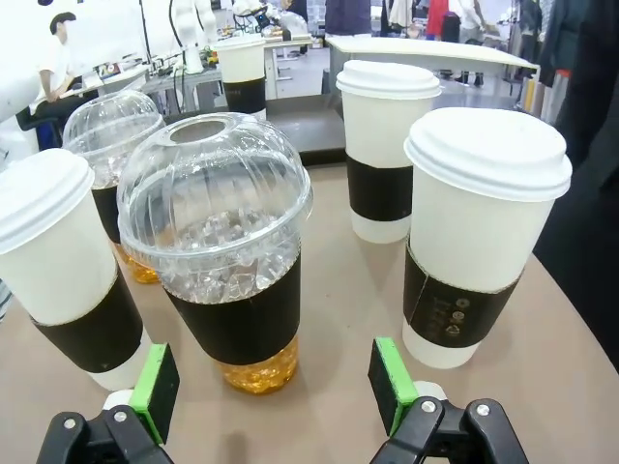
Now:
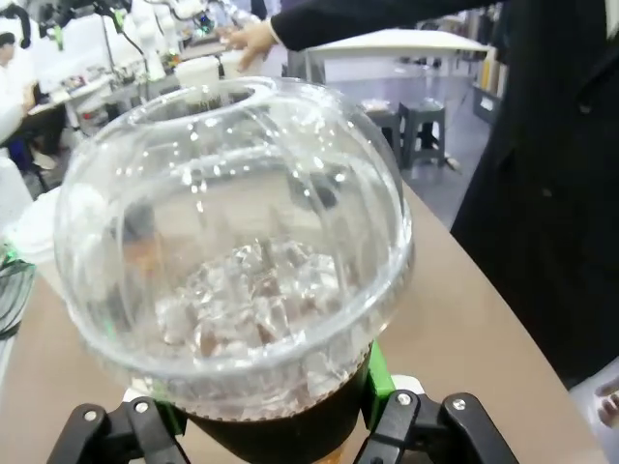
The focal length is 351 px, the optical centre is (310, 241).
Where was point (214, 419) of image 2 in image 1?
on the gripper
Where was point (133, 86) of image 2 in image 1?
[169, 78]
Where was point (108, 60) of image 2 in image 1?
[145, 50]
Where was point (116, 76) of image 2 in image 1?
[152, 67]
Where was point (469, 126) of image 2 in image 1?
hidden
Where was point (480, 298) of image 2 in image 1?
[579, 347]
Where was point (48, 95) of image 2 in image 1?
[81, 79]
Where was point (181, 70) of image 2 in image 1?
[221, 46]
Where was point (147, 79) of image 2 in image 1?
[184, 72]
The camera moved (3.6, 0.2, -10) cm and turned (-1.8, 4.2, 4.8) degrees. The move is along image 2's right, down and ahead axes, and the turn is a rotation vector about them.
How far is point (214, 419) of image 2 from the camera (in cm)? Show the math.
Same point in image 1: it moves with the camera, so can't triangulate
Depth: about 8.5 cm
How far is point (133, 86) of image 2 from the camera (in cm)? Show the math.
Same point in image 1: (169, 78)
Lens distortion: too large to triangulate
Depth: about 193.5 cm
